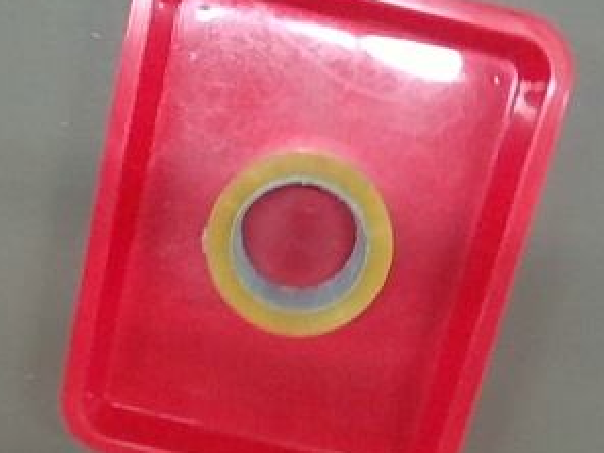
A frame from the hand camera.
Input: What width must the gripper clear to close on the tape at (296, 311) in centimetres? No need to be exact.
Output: 11 cm
